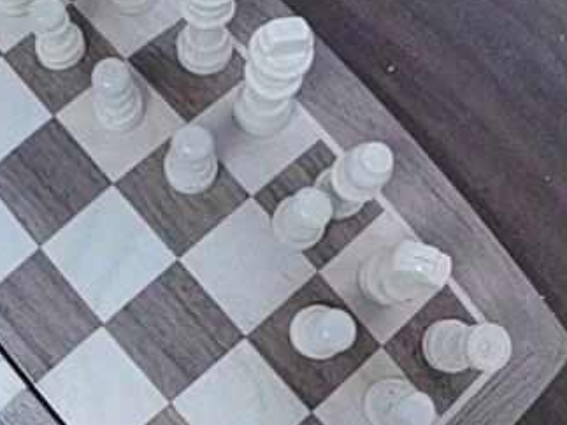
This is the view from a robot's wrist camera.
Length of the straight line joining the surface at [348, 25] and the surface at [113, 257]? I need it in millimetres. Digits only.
130
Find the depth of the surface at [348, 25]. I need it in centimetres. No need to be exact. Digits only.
23
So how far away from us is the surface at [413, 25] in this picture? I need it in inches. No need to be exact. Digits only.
9
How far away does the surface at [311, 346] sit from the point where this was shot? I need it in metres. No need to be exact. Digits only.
0.16
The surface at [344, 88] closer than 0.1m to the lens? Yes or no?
No.
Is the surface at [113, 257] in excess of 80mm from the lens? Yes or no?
Yes.
